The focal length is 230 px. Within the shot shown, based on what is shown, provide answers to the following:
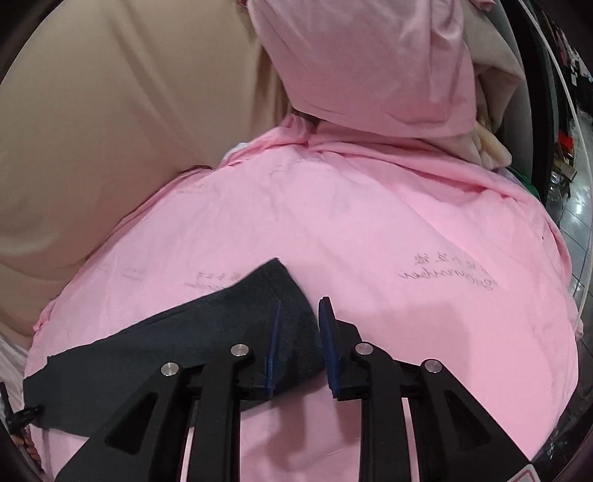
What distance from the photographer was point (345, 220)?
0.751 feet

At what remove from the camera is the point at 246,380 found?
0.224ft

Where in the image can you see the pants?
[274,292]

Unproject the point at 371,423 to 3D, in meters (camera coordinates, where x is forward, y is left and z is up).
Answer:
(0.047, -0.020, -0.048)

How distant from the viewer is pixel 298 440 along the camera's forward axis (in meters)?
0.110

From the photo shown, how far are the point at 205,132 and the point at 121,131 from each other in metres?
0.196

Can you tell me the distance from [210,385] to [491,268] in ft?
0.768

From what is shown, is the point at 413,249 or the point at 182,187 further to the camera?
the point at 182,187

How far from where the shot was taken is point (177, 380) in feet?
0.199

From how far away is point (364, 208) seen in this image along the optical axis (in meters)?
0.233

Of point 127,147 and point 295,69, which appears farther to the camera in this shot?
point 127,147

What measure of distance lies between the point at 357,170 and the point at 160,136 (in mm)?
410

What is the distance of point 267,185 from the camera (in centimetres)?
33.9

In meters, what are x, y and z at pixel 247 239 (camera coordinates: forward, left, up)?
(0.270, 0.062, 0.012)

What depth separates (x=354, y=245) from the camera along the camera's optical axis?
0.203 meters

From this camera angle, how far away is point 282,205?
0.945 ft

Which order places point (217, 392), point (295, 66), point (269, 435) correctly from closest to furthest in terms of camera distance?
1. point (217, 392)
2. point (269, 435)
3. point (295, 66)

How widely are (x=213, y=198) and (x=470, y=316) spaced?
0.394 m
